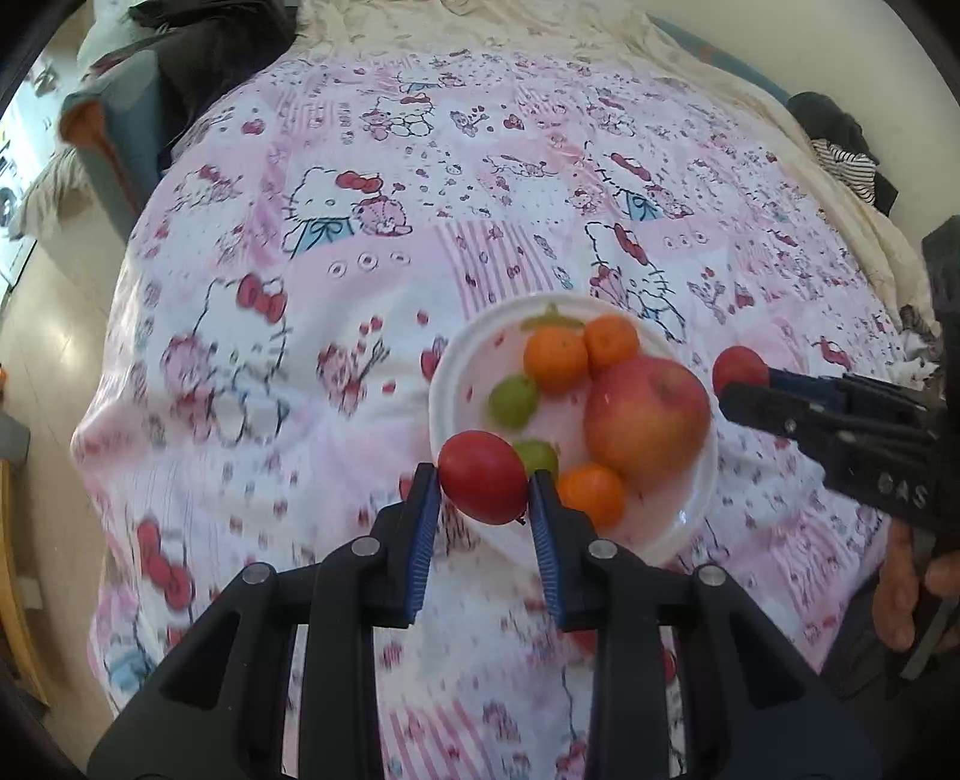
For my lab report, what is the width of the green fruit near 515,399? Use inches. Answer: 1.1 in wide.
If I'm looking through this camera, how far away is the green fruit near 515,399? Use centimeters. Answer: About 21.7 cm from the camera.
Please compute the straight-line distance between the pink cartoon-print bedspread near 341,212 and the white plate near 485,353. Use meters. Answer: My estimate is 0.171 m.
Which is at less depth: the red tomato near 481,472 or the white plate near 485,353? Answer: The red tomato, by the look of it.
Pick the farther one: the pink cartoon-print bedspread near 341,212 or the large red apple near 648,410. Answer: The pink cartoon-print bedspread is farther.
